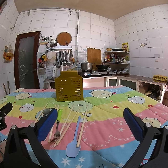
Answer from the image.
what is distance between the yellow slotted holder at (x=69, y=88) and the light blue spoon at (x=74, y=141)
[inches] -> Straight line: 11.3 in.
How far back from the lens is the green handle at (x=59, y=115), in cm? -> It's about 28.4 cm away.
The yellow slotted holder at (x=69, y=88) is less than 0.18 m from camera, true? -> no
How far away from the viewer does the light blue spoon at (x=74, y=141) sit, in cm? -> About 16.6 cm from the camera.
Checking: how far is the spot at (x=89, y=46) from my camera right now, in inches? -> Estimated at 75.9 in.
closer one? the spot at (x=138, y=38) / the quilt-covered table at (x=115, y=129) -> It looks like the quilt-covered table at (x=115, y=129) is nearer.
